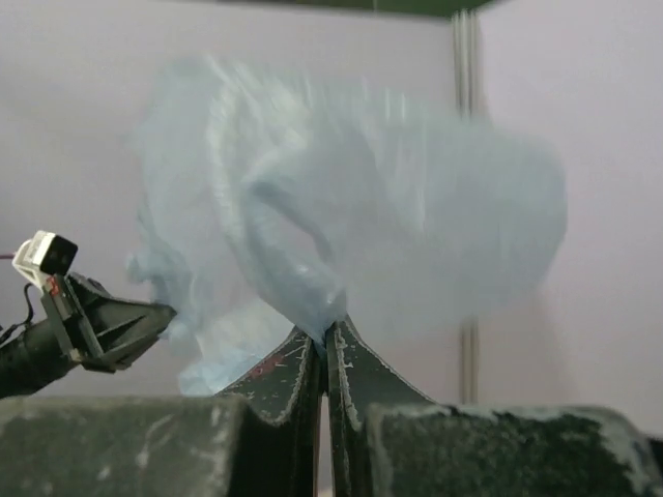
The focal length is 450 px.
point column 649, row 115 farther than point column 175, row 412 by (inches) = 23.7
